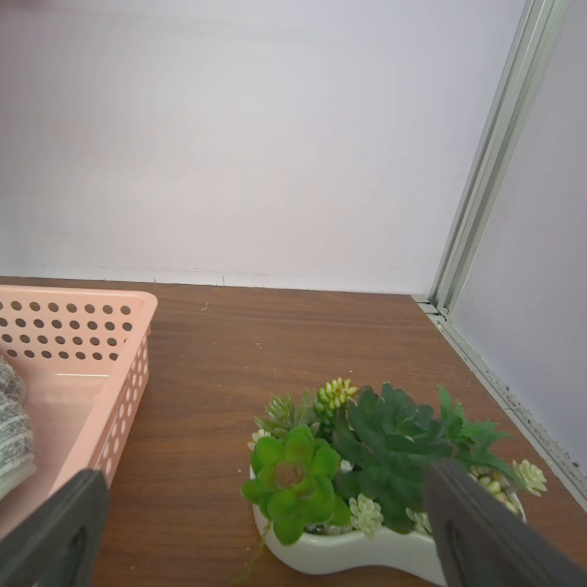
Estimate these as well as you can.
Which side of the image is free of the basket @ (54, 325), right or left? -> right
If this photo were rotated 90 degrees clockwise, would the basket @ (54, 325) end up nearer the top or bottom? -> top
